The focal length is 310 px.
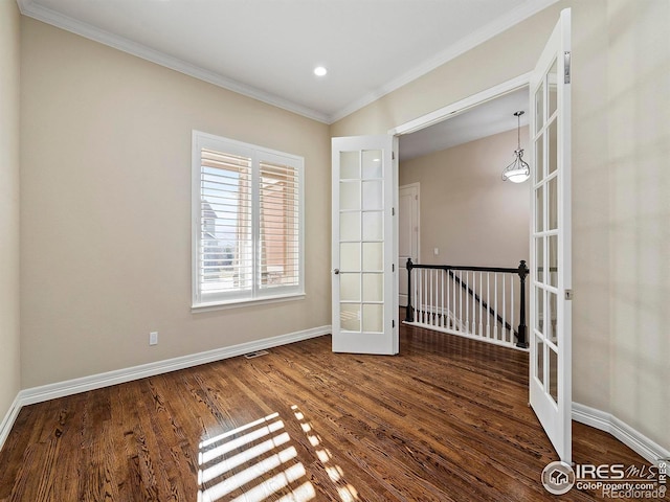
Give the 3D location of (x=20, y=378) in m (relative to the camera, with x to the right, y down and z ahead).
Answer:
(-2.30, 0.93, 2.25)

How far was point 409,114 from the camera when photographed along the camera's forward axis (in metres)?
3.25

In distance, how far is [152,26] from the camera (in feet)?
8.32

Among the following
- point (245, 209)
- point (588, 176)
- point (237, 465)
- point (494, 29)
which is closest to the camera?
point (237, 465)

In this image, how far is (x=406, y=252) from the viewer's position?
20.9 ft

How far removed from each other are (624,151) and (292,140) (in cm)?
317

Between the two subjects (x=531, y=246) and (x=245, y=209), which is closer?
(x=531, y=246)

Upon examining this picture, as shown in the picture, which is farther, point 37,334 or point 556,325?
point 37,334

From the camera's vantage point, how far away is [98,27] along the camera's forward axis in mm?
2535

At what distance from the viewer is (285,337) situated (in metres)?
3.80

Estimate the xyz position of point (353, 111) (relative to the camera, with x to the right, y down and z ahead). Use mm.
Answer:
(234, -1787, 3939)

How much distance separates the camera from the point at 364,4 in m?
2.33

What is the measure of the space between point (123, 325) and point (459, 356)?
10.8 feet

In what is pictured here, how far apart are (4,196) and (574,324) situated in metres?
3.78

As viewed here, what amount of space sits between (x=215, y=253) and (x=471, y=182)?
432 centimetres

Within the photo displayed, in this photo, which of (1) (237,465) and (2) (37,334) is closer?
(1) (237,465)

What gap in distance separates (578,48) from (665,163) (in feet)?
3.26

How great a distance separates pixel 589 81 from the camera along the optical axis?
2.01 m

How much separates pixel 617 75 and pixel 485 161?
3318 mm

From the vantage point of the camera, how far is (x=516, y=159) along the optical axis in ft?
14.2

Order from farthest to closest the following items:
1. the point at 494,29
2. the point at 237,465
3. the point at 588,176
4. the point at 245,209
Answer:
the point at 245,209 > the point at 494,29 > the point at 588,176 > the point at 237,465

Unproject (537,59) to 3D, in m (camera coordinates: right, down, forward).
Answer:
(1.51, -1.43, 2.29)

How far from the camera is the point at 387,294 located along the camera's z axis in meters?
3.36
